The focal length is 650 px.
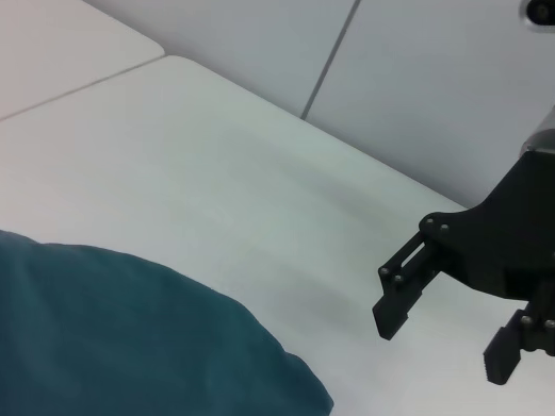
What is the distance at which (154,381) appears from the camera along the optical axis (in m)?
0.362

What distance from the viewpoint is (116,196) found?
50.9 cm

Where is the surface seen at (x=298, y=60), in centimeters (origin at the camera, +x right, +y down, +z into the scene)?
(2.5, -17.8, 77.8)

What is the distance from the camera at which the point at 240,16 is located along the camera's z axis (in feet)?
2.544

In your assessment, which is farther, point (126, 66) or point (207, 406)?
point (126, 66)

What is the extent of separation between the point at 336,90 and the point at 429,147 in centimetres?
13.0

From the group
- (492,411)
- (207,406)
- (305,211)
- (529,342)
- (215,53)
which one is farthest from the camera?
(215,53)

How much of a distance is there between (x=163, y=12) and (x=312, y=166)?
0.935 ft

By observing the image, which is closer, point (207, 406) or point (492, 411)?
point (207, 406)

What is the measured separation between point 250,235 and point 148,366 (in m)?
0.191

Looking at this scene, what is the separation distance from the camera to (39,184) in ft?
1.582

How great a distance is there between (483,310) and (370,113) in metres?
0.290

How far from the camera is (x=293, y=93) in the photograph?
798mm

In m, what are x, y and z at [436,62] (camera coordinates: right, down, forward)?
(0.178, -0.164, 0.732)

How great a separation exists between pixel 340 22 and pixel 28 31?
0.339 meters

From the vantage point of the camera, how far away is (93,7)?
811 mm

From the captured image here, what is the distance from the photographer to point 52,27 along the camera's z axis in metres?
0.718

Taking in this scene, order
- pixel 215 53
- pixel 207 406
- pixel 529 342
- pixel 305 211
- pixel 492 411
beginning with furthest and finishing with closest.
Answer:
pixel 215 53 → pixel 305 211 → pixel 492 411 → pixel 207 406 → pixel 529 342

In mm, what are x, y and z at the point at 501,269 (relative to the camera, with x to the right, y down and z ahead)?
(111, 31, 324)

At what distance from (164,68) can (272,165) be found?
19.5 centimetres

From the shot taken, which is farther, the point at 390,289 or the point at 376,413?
the point at 376,413

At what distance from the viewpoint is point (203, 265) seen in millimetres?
481

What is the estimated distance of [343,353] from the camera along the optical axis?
0.461m
